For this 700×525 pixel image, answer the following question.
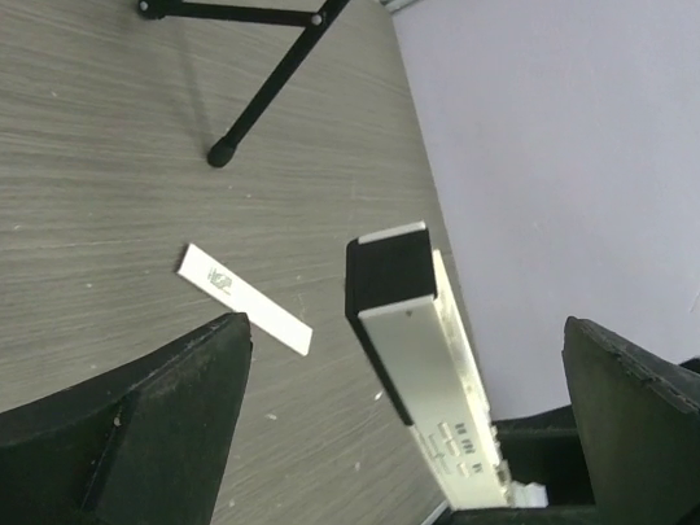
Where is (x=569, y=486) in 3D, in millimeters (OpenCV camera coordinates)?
(103, 105, 251)

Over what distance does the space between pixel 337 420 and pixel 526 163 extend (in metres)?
0.491

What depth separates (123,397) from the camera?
0.092m

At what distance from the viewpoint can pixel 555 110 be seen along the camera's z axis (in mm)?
792

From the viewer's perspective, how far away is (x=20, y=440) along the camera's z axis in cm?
7.1

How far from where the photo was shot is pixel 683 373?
0.093 metres

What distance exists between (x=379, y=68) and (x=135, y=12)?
1.357 feet

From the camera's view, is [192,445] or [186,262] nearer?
[192,445]

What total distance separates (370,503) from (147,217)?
0.345 m

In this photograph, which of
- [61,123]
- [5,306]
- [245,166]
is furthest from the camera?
[245,166]

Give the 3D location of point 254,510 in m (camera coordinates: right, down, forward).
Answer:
(-0.072, 0.192, 0.446)

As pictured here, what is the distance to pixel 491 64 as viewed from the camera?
2.764 feet

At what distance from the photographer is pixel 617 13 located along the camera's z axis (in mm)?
740

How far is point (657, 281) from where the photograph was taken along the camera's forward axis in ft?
2.400

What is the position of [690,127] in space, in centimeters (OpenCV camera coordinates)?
(45.6, -18.1, 69.8)

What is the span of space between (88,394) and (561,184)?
0.794 metres

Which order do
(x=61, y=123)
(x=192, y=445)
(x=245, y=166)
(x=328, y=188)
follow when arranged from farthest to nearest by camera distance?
(x=328, y=188) > (x=245, y=166) > (x=61, y=123) > (x=192, y=445)

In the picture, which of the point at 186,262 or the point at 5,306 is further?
the point at 186,262

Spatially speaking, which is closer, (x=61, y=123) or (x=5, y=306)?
(x=5, y=306)

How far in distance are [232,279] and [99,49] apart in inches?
7.91

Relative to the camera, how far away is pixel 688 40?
0.693m

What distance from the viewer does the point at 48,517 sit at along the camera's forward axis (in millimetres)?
72

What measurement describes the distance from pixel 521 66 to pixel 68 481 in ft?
2.822
